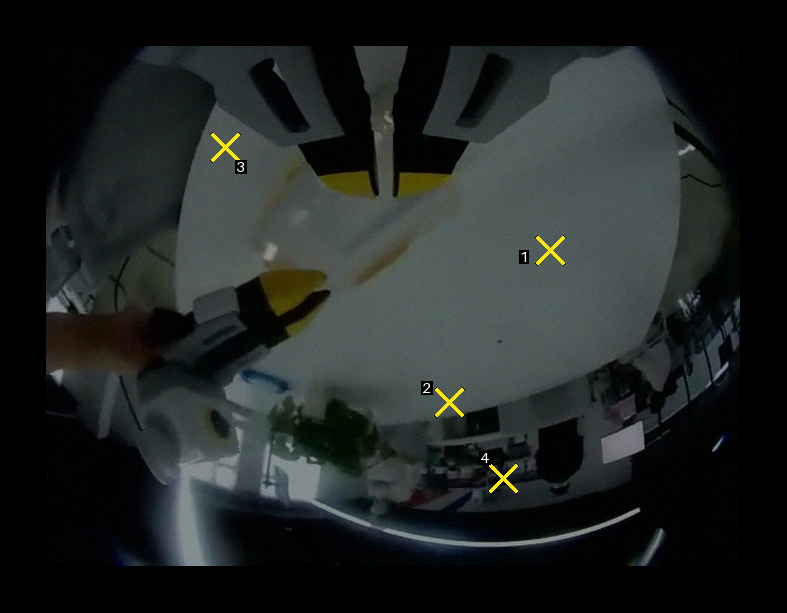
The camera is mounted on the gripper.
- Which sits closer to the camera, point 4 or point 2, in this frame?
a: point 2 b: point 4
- a
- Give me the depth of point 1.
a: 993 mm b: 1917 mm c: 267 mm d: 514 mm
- c
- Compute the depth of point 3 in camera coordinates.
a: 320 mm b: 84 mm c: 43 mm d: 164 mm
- d
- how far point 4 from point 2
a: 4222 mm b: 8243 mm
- a
